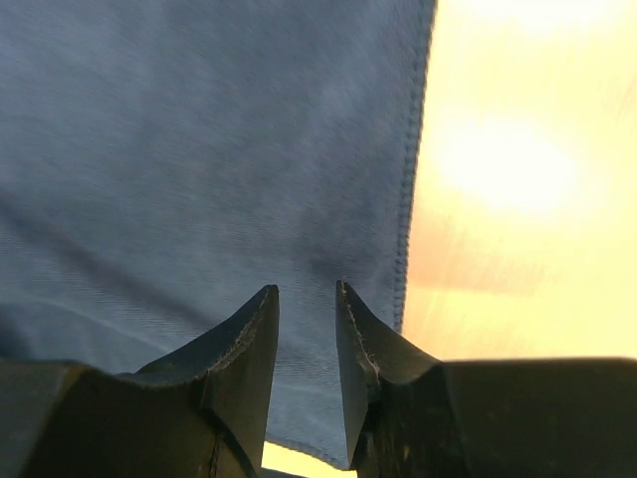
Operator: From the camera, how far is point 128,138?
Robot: Somewhere near 14.5 cm.
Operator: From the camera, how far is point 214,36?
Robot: Somewhere near 12.4 cm.
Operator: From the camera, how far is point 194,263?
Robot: Somewhere near 16.9 cm.
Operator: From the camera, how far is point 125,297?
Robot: Somewhere near 18.4 cm.
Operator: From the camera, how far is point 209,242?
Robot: Somewhere near 16.2 cm.
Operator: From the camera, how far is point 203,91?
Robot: Somewhere near 13.2 cm.
